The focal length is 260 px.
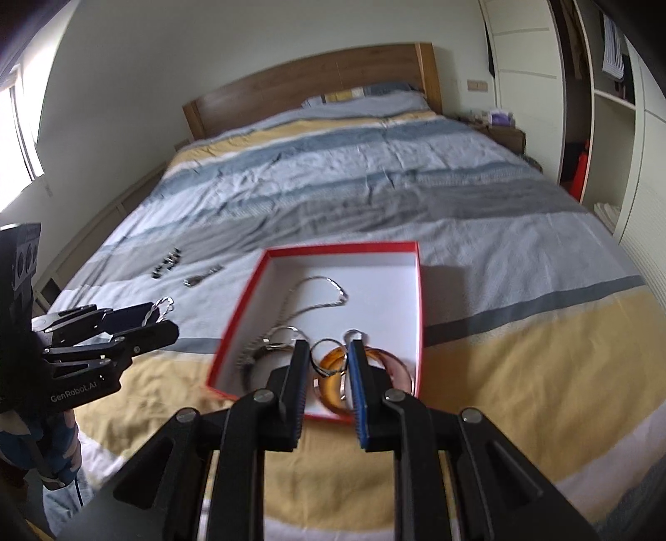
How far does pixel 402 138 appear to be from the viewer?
79.2 cm

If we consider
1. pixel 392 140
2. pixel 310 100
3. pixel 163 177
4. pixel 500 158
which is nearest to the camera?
pixel 500 158

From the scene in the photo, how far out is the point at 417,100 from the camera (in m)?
1.14

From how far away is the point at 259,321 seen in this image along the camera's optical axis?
12.38 inches

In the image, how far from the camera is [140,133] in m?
1.43

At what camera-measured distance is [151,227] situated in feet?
2.35

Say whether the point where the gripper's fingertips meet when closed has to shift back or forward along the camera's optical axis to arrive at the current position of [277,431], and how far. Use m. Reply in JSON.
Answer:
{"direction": "back", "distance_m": 0.066}

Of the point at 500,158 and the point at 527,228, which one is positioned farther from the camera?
the point at 500,158

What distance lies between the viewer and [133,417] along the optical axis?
222mm

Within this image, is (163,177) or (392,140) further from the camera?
(163,177)

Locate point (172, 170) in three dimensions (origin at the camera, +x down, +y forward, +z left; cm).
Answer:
(-67.5, 125.9, 96.2)

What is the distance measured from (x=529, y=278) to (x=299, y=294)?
30.2 cm

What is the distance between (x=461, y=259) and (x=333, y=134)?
0.95 m

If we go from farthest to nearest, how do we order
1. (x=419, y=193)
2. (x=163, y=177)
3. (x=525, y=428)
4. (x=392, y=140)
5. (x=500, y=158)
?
(x=163, y=177)
(x=392, y=140)
(x=500, y=158)
(x=419, y=193)
(x=525, y=428)

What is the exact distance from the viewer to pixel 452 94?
51.58 inches

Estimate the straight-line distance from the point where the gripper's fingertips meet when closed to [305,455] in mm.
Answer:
132

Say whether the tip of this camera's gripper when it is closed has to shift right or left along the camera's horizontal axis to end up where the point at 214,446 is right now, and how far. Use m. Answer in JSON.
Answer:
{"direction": "left", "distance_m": 0.035}

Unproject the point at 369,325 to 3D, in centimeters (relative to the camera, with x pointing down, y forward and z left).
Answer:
(4.9, 27.4, -4.4)

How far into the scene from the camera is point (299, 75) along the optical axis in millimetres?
1302

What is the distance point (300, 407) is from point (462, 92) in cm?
208.3

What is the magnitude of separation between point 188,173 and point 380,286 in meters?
1.34

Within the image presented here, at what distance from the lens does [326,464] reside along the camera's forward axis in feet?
0.58

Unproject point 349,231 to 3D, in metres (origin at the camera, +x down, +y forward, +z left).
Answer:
(-0.078, 0.405, -0.033)

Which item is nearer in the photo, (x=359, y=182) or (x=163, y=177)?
(x=359, y=182)

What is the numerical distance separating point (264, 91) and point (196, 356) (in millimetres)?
1803

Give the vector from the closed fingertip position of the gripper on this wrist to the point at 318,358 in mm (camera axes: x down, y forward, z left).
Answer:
(46, 133, 12)

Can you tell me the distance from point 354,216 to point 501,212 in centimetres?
26.8
